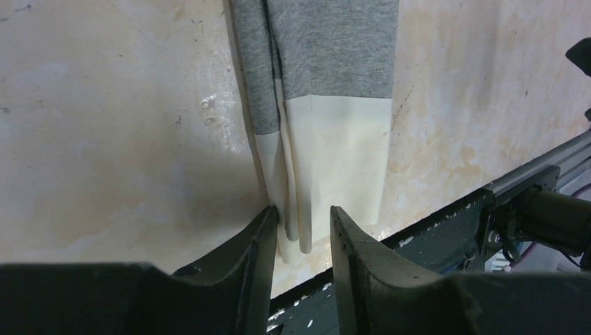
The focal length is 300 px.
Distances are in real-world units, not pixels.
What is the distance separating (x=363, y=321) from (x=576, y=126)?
0.544 m

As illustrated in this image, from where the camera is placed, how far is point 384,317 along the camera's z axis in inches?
2.12

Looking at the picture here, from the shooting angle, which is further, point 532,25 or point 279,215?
point 532,25

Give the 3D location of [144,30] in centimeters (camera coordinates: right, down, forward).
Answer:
(-5.2, -4.5, 9.9)

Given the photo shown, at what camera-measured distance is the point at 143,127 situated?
10.7cm

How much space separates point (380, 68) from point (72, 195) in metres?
0.141

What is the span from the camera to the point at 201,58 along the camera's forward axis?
0.112 metres

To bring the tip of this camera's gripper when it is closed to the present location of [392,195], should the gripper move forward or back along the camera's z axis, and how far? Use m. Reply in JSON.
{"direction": "forward", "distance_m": 0.062}

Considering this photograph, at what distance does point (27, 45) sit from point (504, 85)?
315 mm

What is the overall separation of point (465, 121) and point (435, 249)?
0.116 metres

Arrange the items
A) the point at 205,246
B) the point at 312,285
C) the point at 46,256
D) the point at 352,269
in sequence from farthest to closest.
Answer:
the point at 312,285
the point at 205,246
the point at 46,256
the point at 352,269

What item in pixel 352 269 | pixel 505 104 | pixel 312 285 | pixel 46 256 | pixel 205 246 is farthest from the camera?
pixel 505 104

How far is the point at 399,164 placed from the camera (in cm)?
20.5

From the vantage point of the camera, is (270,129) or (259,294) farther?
(270,129)

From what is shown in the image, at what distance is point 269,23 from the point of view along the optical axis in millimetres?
114

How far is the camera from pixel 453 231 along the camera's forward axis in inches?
11.11

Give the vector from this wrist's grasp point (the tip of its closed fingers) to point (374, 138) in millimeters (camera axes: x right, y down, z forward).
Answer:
(41, -35, 19)

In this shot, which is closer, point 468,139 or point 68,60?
point 68,60

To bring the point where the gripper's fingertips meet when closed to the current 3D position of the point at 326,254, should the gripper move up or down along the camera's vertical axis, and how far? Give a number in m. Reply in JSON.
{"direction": "down", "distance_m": 0.035}

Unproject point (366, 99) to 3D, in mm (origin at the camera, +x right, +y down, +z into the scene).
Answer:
(34, -35, 154)

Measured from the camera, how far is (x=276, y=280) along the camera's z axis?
170 mm

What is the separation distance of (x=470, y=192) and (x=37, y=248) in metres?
0.312

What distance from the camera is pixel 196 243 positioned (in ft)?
0.437

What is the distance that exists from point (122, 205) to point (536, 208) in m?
0.398

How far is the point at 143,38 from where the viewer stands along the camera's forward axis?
99 millimetres

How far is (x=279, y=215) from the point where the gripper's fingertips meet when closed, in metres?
0.011

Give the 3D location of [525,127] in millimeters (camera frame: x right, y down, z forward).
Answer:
(241, -43, 319)
